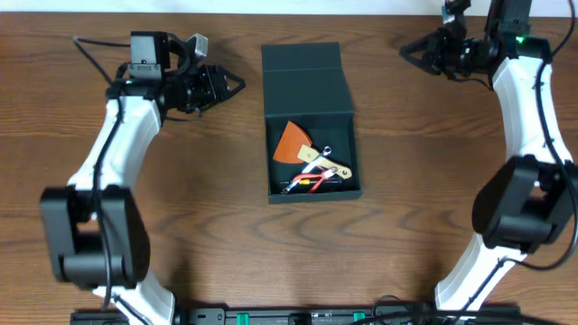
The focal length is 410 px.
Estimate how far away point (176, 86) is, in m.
0.698
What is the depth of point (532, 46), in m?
0.592
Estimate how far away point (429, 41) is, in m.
0.756
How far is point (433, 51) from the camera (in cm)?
71.6
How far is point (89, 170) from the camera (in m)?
0.478
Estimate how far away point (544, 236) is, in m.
0.516
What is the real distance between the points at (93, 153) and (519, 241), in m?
0.548
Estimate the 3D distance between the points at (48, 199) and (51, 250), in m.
0.058
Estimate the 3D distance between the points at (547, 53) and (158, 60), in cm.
58.2
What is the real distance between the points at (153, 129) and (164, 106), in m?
0.048
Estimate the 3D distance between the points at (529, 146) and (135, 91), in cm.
52.6
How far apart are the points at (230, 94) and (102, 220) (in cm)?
38.1
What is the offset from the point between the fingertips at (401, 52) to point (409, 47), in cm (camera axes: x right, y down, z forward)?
1.1, -0.6, -1.7
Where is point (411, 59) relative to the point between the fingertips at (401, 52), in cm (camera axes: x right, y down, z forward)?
1.1, 1.9, -2.7
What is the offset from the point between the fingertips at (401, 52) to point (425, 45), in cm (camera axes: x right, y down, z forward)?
3.9, -0.6, -2.8
